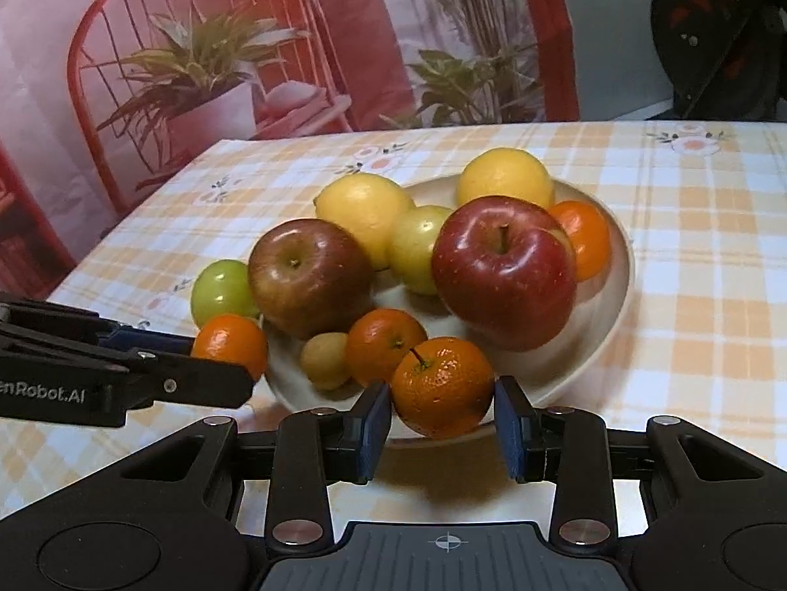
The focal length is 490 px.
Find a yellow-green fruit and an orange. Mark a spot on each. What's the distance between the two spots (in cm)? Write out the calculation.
Yellow-green fruit: pixel (416, 232), depth ≈ 24.1 cm
Orange: pixel (444, 379), depth ≈ 13.5 cm
Difference across the image ≈ 5.2 cm
Depth difference = 24.1 − 13.5 = 10.6 cm
Straight-line distance = √(difference across the image² + depth difference²) = √(5.2² + 10.6²) = 11.8 cm
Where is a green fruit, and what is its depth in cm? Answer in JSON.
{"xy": [220, 288], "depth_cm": 26.7}
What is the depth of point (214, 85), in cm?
62.7
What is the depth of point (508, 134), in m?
0.411
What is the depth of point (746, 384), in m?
0.173
